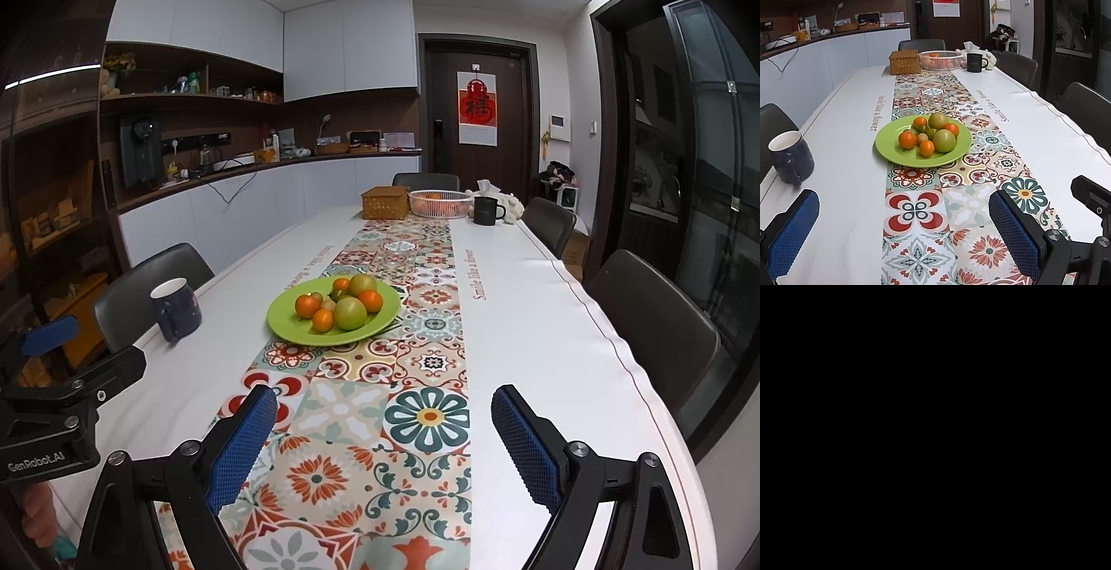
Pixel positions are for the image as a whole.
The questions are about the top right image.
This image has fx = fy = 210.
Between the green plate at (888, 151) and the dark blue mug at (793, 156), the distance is 19.7 cm.
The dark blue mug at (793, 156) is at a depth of 32.1 cm.
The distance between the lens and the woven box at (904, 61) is 98.2 cm.
